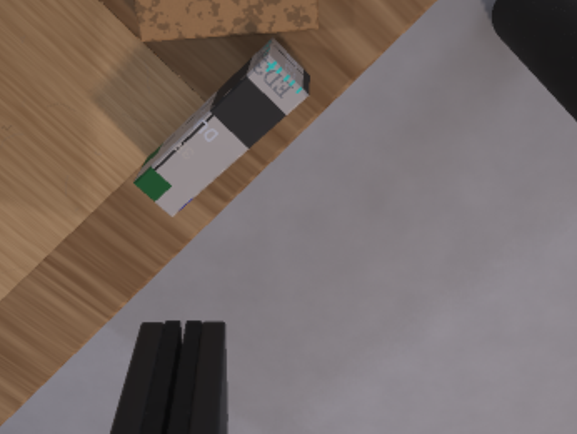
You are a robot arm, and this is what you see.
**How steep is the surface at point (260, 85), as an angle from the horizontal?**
0°

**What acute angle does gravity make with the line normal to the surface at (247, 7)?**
0°

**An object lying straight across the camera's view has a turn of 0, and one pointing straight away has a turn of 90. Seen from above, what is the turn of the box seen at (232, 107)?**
44°

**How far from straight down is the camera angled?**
29°

